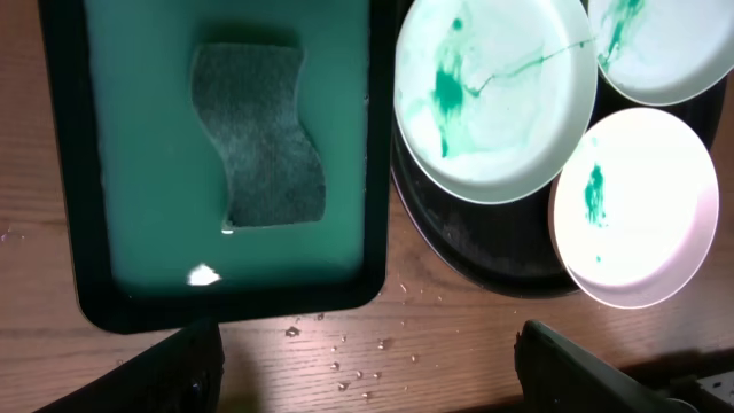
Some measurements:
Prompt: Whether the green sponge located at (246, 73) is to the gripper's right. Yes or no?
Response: no

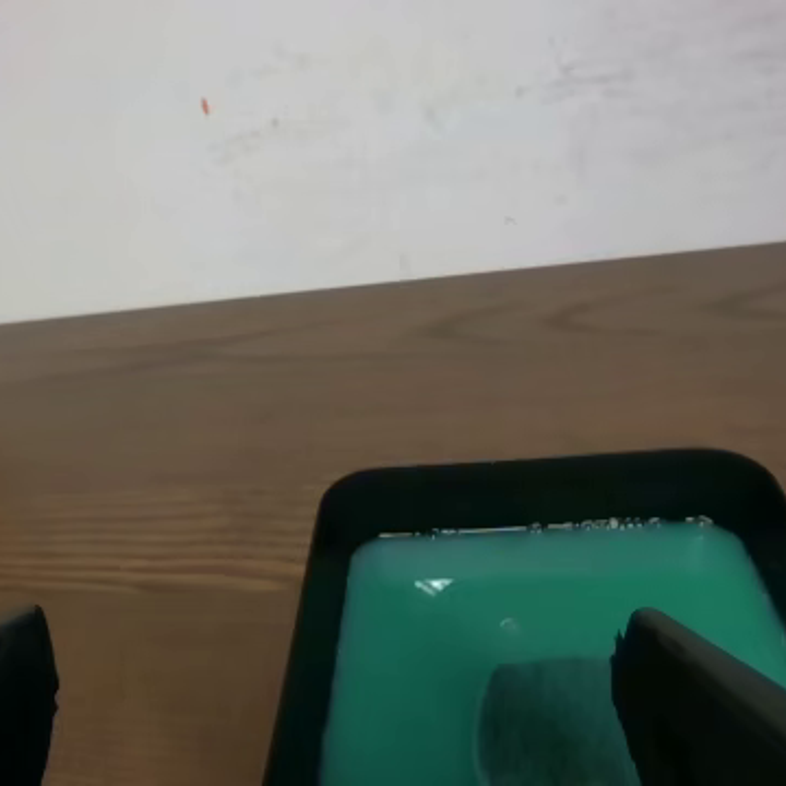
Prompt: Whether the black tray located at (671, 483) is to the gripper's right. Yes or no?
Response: yes

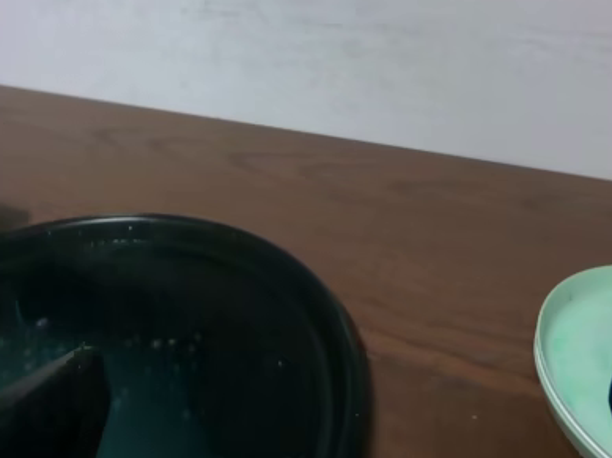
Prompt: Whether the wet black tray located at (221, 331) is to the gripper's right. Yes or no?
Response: no

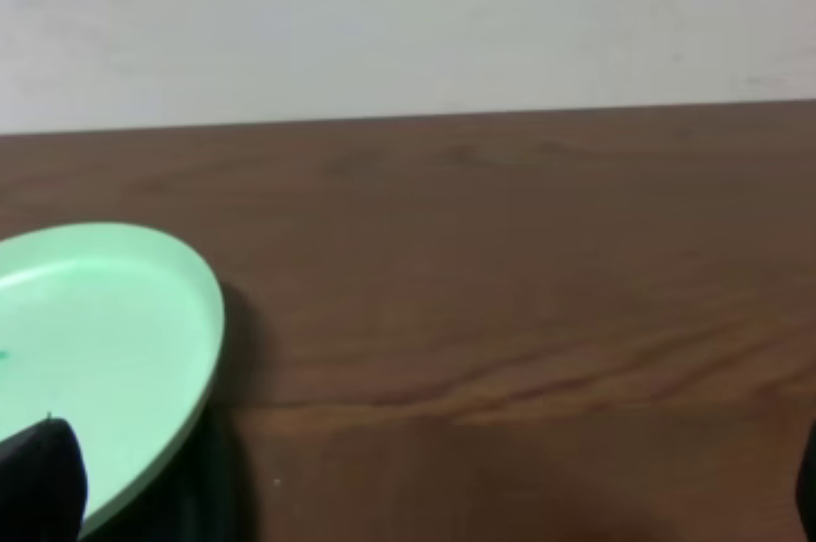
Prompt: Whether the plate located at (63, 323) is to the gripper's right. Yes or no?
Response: no

